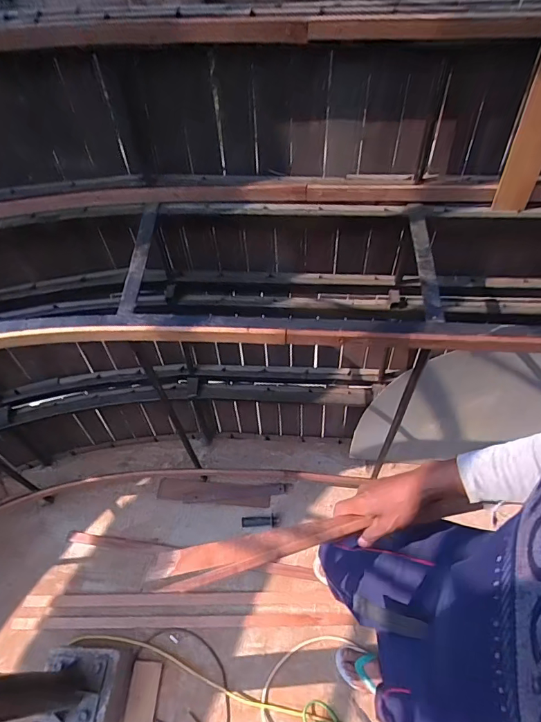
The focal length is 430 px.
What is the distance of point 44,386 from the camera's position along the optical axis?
1.379 metres

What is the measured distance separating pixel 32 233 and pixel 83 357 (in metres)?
0.398

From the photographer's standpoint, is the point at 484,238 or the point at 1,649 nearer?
the point at 484,238

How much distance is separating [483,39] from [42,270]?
1120 mm

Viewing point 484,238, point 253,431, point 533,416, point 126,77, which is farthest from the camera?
point 253,431

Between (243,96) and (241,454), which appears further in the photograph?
(241,454)

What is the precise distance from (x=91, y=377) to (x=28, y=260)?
39.1 cm

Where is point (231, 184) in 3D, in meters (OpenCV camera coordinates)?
(-0.092, -0.406, 1.056)

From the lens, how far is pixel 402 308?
3.875 feet

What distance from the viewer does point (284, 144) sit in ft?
3.467

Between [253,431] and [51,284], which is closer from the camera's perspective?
[51,284]

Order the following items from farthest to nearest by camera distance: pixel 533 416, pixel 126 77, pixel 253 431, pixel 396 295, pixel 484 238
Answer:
1. pixel 253 431
2. pixel 533 416
3. pixel 396 295
4. pixel 484 238
5. pixel 126 77

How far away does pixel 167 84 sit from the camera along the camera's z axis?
96.9 cm

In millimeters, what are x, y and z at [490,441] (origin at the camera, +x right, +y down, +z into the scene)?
(720, 270, 1385)

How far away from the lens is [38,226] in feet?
3.577

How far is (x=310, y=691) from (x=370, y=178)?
1.332 meters

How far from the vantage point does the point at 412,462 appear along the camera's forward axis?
1457mm

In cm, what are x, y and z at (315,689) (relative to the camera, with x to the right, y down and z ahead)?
(12.4, 91.3, 110.1)

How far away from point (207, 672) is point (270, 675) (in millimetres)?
177

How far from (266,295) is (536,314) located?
0.733 meters

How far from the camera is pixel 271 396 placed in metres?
1.365

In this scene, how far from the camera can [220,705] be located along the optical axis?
3.542ft

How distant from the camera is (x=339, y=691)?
1091mm
